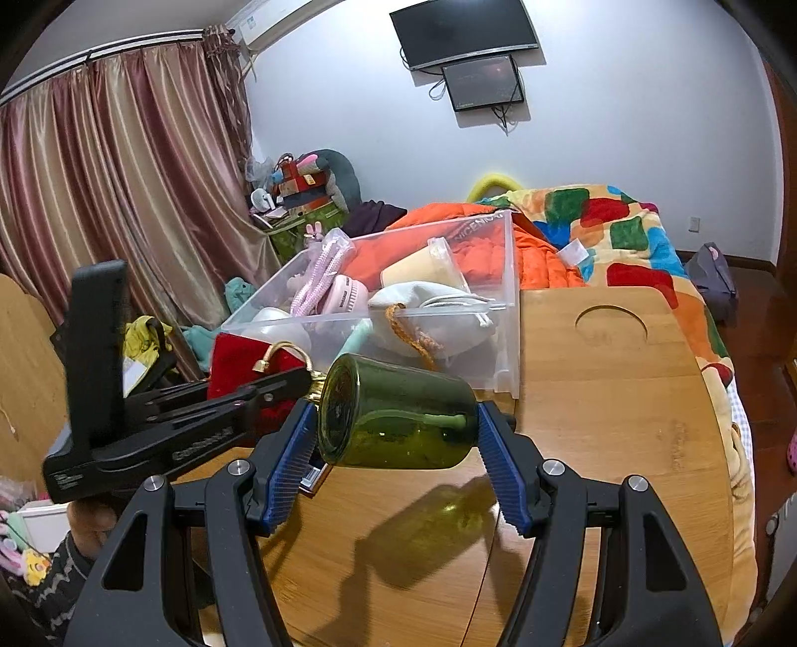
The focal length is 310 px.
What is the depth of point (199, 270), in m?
1.638
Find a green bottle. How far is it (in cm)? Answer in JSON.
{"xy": [386, 416], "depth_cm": 10.4}
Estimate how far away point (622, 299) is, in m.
0.236
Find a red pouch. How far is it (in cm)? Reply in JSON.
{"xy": [236, 353], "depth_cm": 18.1}
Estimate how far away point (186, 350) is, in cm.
147.4
